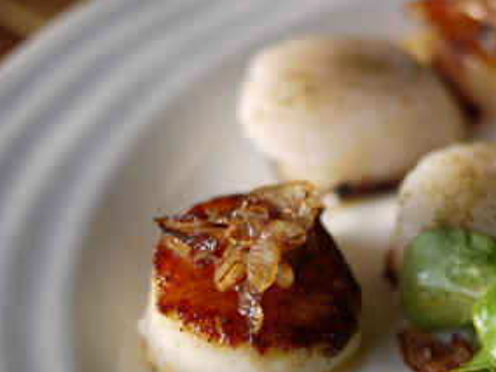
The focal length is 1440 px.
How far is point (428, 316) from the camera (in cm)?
23.2
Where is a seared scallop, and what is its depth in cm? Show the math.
Pixel: (346, 110)
Opposite edges: (240, 100), (465, 123)
Apparent span = √((465 - 240)² + (123 - 100)²) = 226 px
True span ≈ 4.2 cm
Depth = focal length × true span / apparent span = 1440 × 4.2 / 226 = 26.8 cm
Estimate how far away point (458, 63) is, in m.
0.283
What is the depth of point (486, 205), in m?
0.238
